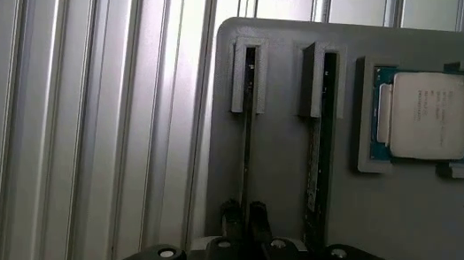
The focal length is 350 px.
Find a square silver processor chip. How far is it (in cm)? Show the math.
Location: (430, 102)
Endpoints: (427, 158), (432, 72)
Size in the image = sqrt((432 - 427)^2 + (158 - 72)^2) = 86 px
Physical size: about 4.1 cm
Depth = focal length * physical size / size in the image = 350 * 4.1 / 86 = 16.7 cm
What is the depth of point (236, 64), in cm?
16.1
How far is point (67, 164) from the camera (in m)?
0.192
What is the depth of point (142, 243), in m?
0.193
